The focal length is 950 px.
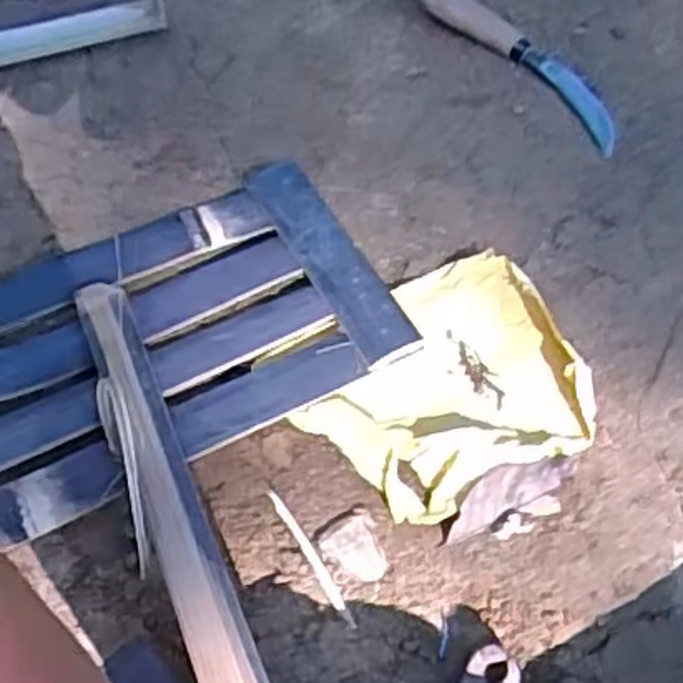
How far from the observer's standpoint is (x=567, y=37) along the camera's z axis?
29.13 inches

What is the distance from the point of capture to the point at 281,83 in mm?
745

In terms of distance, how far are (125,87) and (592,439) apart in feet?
1.42

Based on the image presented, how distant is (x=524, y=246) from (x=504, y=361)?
0.09 metres

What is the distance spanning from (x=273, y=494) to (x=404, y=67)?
0.36m

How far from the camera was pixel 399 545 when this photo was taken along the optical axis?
21.06 inches

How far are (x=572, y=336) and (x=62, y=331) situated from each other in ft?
1.05

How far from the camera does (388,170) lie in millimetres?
680

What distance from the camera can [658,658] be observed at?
485 millimetres

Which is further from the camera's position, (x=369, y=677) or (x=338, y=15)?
(x=338, y=15)

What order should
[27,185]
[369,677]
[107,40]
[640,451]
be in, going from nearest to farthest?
[369,677], [640,451], [27,185], [107,40]

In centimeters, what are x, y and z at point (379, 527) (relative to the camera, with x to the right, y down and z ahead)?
(2.2, 10.7, 53.9)

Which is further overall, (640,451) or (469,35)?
(469,35)

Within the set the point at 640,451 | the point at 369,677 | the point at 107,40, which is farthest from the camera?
the point at 107,40

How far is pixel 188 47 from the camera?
75.7cm

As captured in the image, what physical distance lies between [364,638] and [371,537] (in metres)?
0.06

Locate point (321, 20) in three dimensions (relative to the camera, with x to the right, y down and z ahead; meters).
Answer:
(-0.015, -0.256, 0.784)

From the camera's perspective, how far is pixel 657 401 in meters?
0.57

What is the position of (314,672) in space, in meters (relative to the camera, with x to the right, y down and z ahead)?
(-0.014, 0.173, 0.491)

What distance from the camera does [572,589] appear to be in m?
0.51

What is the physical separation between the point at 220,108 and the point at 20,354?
0.25 meters

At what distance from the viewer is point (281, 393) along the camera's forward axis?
568 mm

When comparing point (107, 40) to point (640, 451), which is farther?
point (107, 40)
